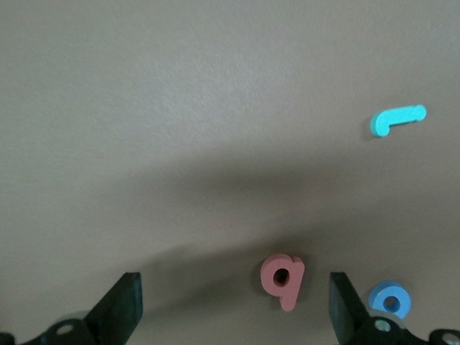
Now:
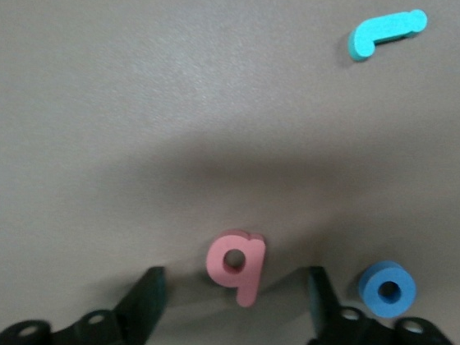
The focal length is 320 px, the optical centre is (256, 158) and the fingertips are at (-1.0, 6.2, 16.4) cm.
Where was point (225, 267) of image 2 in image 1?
[274, 281]
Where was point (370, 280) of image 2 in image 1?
[378, 294]
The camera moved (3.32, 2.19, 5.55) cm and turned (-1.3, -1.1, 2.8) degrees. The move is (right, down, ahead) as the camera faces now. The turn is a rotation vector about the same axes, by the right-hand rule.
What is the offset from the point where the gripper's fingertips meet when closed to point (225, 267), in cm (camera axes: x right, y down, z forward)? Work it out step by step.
Match in image 1: (274, 281)
Lens distortion: small
Corrected for the turn = (274, 281) rotated by (1.3, 1.1, -2.8) degrees = (286, 272)
Shift in x = 286 − 225 = 61 px
Pixels from centre = 286 − 256 = 30 px
Depth = (focal length × move right − pixels from centre × move ahead) / shift = (320 × 3.32 − 30 × 5.55) / 61 = (1062.4 − 166.5) / 61 = 895.9 / 61 = 14.7 cm
Right of the camera = (x − centre x) × depth / focal length = (225 − 256) × 14.7 / 320 = -1.4 cm
Down from the camera = (y − centre y) × depth / focal length = (267 − 158) × 14.7 / 320 = 5.0 cm
From the fingertips = (right, down, depth) − fingertips = (-1.4, 5.0, 14.7) − (-1.0, 6.2, 16.4) = (-0.4, -1.2, -1.7) cm
Between the fingers? maybe
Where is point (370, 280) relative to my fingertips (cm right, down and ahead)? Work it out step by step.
Match in image 1: (378, 294)
Lens distortion: small, but the point shifts too little to triangulate reliably
Estimated depth ≈ 14.6 cm
Right of the camera = (x − centre x) × depth / focal length = (370 − 256) × 14.6 / 320 = 5.2 cm
Down from the camera = (y − centre y) × depth / focal length = (280 − 158) × 14.6 / 320 = 5.6 cm
From the fingertips = (right, down, depth) − fingertips = (5.2, 5.6, 14.6) − (-1.0, 6.2, 16.4) = (6.2, -0.6, -1.8) cm
Between the fingers? no
